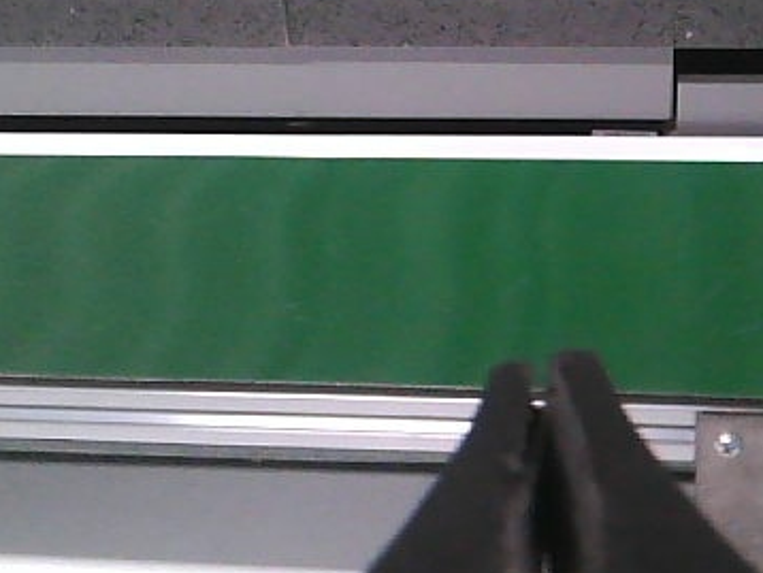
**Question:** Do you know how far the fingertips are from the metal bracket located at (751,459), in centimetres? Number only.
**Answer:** 19.6

